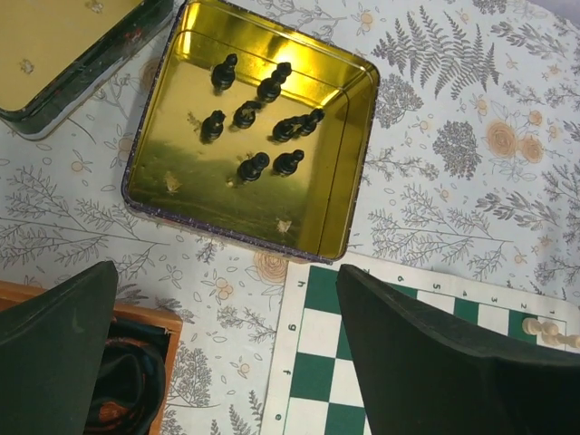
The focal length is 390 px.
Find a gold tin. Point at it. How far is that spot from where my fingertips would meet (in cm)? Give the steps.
Where the fingertips would meet: pixel (228, 271), depth ≈ 14.9 cm
Gold tin: pixel (210, 190), depth ≈ 32.9 cm
Forward = object depth - fingertip depth = 32.9 - 14.9 = 18.0 cm
Right of the fingertips ≈ -1.7 cm
Down from the fingertips ≈ -4.5 cm
Total distance = sqrt(forward^2 + right^2 + down^2) = sqrt(18.0^2 + (-1.7)^2 + (-4.5)^2) = 18.6 cm
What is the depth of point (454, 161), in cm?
39.4
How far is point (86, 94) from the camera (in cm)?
30.5
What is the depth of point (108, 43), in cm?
28.3
